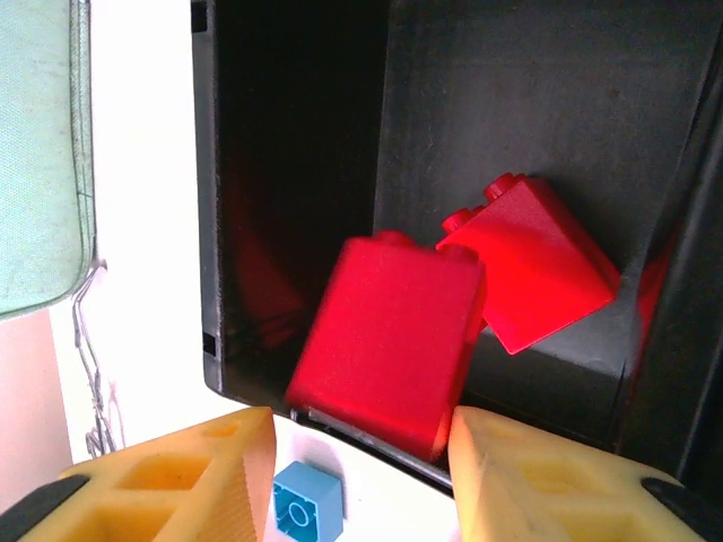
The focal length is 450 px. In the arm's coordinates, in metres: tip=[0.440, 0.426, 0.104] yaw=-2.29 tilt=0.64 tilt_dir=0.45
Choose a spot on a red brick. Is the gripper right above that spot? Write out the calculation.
Red brick: at (384, 328)
Going straight down, the gripper lands at: (365, 429)
Gap right in the image ≈ 0.000 m
Gap up in the image ≈ 0.021 m
Image right, in the arm's axes = (cos(yaw), sin(yaw)) = (cos(-2.29), sin(-2.29)) = (-0.659, -0.752)
Image up, in the arm's axes = (-sin(yaw), cos(yaw)) = (0.752, -0.659)
Move = gap right × image right + gap up × image up = 0.000 × (-0.659, -0.752) + 0.021 × (0.752, -0.659) = (0.016, -0.014) m
Target = tip + move = (0.440, 0.426) + (0.016, -0.014) = (0.456, 0.412) m
Length of the move = √(0.016² + (-0.014)²) = 0.021 m
Lined up (within 0.02 m)? 0.021 ≥ 0.02, so no
